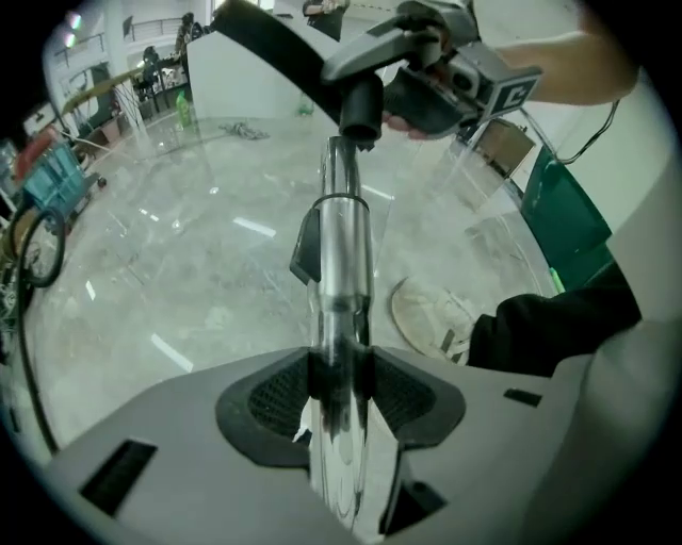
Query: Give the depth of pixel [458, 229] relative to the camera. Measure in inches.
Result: 18 in
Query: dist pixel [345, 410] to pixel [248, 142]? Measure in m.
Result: 0.81 m
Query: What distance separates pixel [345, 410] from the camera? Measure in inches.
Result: 3 in
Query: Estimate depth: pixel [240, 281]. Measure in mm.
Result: 252 mm
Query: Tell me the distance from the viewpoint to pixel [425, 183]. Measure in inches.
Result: 22 in
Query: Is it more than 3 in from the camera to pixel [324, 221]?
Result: Yes
